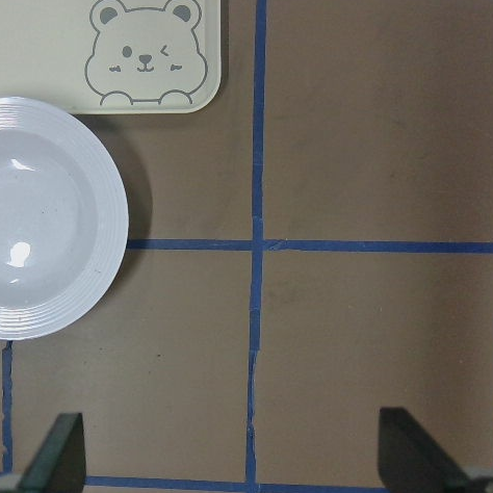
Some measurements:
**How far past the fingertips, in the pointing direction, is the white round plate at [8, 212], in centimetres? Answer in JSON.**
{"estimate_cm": 31.5}

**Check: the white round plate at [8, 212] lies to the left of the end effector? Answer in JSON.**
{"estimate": true}

